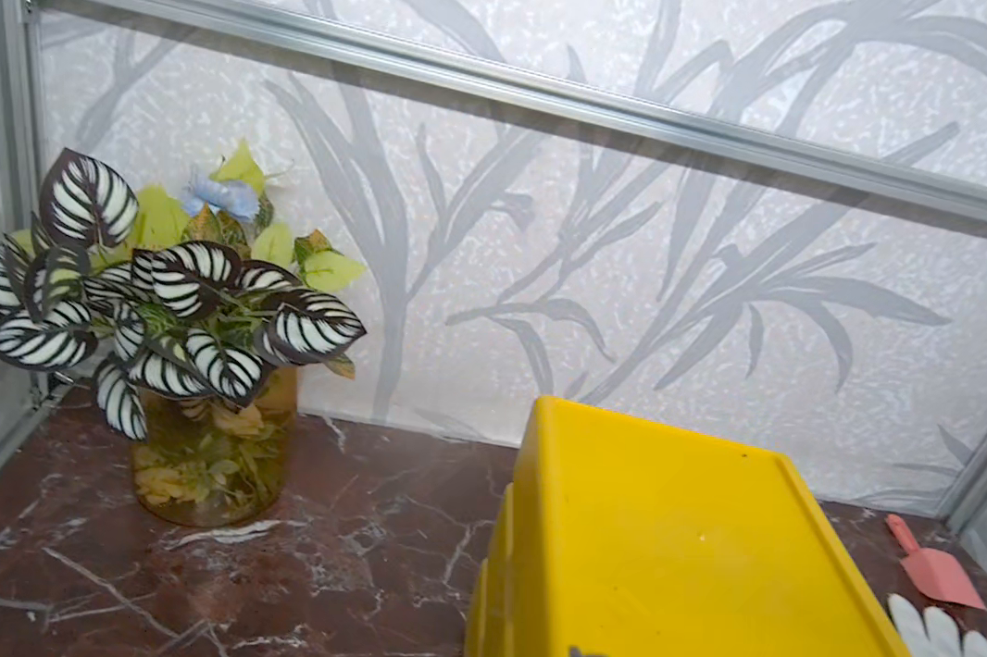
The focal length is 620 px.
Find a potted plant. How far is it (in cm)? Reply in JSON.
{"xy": [154, 284], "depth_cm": 37.2}
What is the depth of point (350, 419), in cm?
76.7
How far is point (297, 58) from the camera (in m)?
0.602
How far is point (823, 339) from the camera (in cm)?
76.9
